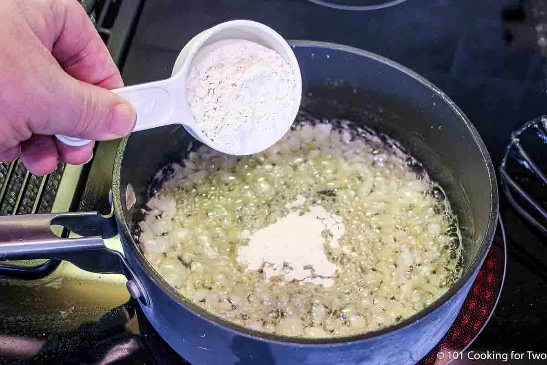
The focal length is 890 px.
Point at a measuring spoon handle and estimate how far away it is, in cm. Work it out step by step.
Position in the image: (145, 106)
Edge pixels: (60, 141), (182, 95)
Size in pixels = sqrt((182 - 60)^2 + (141 - 95)^2) = 130 px
Physical size ≈ 6.6 cm
Depth = focal length * physical size / size in pixels = 890 * 6.6 / 130 = 45.2 cm
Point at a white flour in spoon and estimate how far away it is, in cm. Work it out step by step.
Position in the image: (239, 90)
Edge pixels: (188, 93), (296, 86)
Size in pixels = sqrt((296 - 188)^2 + (93 - 86)^2) = 108 px
Physical size ≈ 5.8 cm
Depth = focal length * physical size / size in pixels = 890 * 5.8 / 108 = 47.8 cm
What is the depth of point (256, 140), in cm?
48.9
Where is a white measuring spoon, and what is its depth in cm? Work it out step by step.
Position in the image: (174, 92)
Edge pixels: (58, 137), (297, 65)
Size in pixels = sqrt((297 - 58)^2 + (137 - 65)^2) = 250 px
Physical size ≈ 13.0 cm
Depth = focal length * physical size / size in pixels = 890 * 13.0 / 250 = 46.3 cm
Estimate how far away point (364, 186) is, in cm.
54.8
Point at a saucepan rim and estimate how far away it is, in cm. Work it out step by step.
Position in the image: (322, 341)
Edge pixels: (147, 273), (495, 188)
Size in pixels = sqrt((495 - 147)^2 + (273 - 188)^2) = 358 px
Physical size ≈ 16.8 cm
Depth = focal length * physical size / size in pixels = 890 * 16.8 / 358 = 41.8 cm
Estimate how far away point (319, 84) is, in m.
0.559
